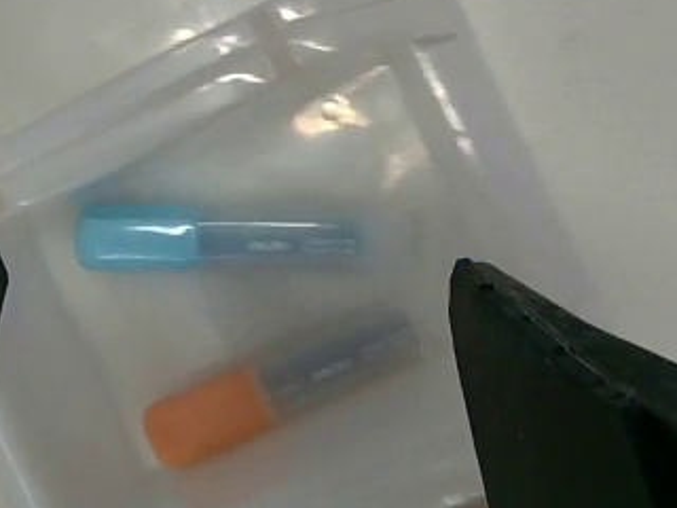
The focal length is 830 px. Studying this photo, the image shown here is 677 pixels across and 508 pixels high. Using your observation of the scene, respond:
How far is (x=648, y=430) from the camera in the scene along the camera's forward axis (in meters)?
0.080

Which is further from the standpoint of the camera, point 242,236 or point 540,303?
point 242,236

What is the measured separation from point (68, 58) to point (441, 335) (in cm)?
16.6

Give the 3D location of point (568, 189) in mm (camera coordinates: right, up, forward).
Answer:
(79, 23, 295)

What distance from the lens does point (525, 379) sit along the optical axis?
0.370 ft

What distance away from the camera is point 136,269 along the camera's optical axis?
298mm

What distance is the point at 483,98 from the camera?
10.06 inches

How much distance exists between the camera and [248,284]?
0.977ft

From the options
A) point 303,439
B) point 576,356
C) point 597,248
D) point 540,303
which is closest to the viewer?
point 576,356

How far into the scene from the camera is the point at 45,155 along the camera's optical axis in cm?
21.7

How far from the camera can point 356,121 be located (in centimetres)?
28.9

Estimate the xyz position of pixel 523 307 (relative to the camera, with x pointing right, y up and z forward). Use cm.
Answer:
(2.5, -0.7, 11.9)

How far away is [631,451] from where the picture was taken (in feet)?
0.272

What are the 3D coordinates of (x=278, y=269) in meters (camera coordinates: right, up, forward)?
(-0.022, -0.005, 0.297)

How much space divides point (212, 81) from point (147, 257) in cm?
8.5

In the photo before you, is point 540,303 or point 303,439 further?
point 303,439

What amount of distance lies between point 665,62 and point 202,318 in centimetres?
18.3

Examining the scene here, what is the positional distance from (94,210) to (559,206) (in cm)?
16.2

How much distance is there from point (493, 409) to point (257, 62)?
12.1 centimetres

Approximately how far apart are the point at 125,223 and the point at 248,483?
0.094 meters

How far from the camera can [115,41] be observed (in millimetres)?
288

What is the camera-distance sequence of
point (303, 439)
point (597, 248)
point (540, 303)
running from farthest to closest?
point (597, 248) > point (303, 439) > point (540, 303)
